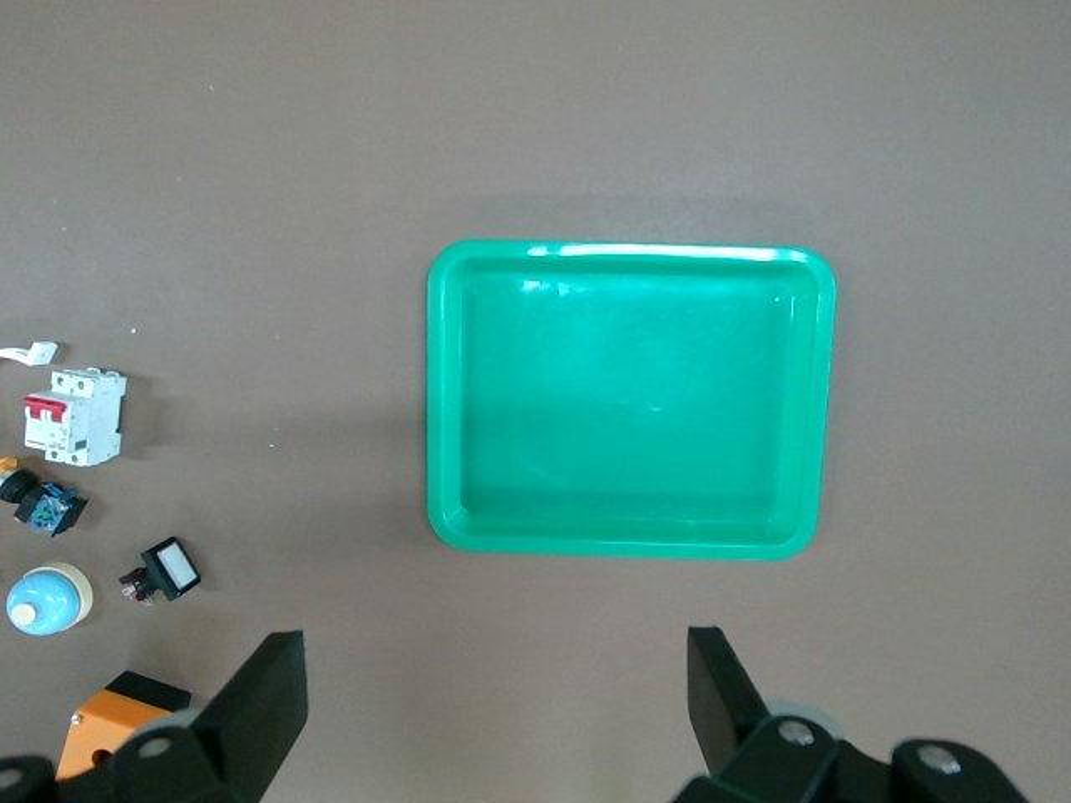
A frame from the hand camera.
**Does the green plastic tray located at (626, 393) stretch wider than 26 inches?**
no

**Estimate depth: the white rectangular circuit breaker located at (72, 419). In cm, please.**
52.6 centimetres from the camera.

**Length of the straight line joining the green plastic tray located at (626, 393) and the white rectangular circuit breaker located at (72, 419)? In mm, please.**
Around 460 millimetres.

